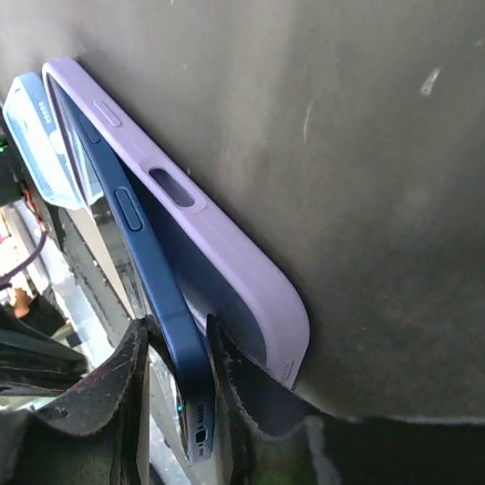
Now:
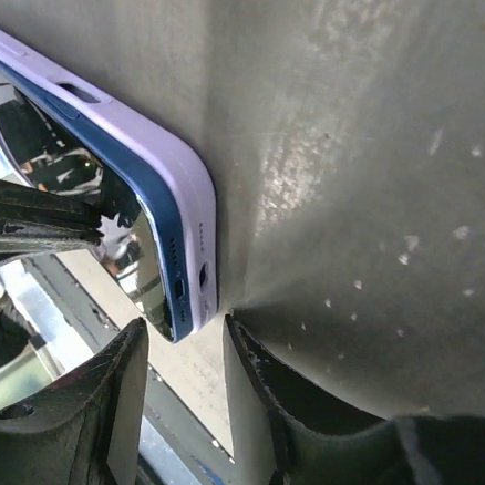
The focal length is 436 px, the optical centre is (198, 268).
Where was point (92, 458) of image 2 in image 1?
on the gripper
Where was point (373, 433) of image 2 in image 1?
on the gripper
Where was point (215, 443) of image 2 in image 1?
out of view
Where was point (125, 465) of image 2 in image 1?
on the gripper
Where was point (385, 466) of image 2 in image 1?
on the gripper
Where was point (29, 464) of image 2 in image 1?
on the gripper
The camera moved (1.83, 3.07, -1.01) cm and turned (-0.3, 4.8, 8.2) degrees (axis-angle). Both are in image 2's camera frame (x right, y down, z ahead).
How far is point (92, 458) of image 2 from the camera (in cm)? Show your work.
In image 1: it moves with the camera, so can't triangulate
Estimated depth ≈ 6.6 cm
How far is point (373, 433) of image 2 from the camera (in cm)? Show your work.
In image 1: it moves with the camera, so can't triangulate
Estimated depth ≈ 3.8 cm
